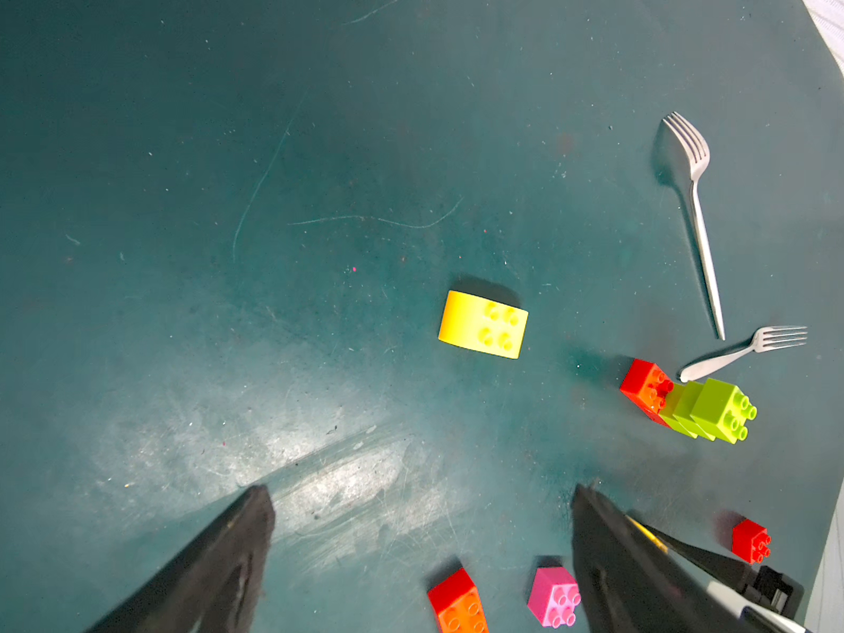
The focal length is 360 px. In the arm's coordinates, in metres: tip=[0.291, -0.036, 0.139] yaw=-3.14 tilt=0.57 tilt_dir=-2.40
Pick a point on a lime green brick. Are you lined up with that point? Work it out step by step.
Lime green brick: pixel (722, 410)
Where the gripper would land: (332, 378)
Error right in the image ≈ 0.260 m
Error up in the image ≈ -0.034 m
Image right, in the arm's axes = (cos(yaw), sin(yaw)) = (cos(-3.14), sin(-3.14)) = (-1.000, -0.002)
Image up, in the arm's axes = (-sin(yaw), cos(yaw)) = (0.002, -1.000)
Move = error right · image right + error up · image up = 0.260 · (-1.000, -0.002) + (-0.034) · (0.002, -1.000) = (-0.260, 0.033) m
Goal = tip + move = (0.291, -0.036) + (-0.260, 0.033) = (0.031, -0.003) m
Distance to move = √((-0.260)² + 0.033²) = 0.262 m
Lined up (within 0.02 m)? 0.262 ≥ 0.02, so no
